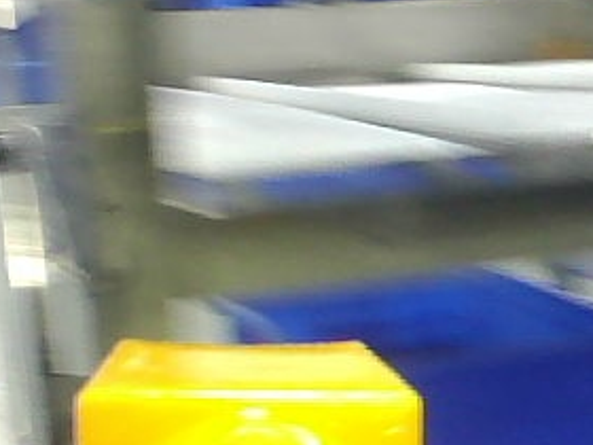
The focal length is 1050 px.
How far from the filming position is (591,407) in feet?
3.059

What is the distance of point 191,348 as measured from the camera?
11.4cm

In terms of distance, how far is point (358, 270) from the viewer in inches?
22.31

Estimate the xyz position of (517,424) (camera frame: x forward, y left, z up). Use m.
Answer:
(0.908, -0.190, -0.175)

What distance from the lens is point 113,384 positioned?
0.092 m

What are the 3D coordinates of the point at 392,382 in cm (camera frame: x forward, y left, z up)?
(9.6, -0.9, -1.5)

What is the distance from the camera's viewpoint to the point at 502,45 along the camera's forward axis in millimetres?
1199

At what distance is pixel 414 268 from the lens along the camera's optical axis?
0.605 meters

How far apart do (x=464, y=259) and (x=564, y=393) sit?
1.186 ft

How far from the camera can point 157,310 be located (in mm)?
496

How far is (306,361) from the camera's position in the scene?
103 mm

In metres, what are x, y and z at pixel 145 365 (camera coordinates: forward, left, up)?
(0.100, 0.015, -0.014)

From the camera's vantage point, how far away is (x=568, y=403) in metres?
0.924
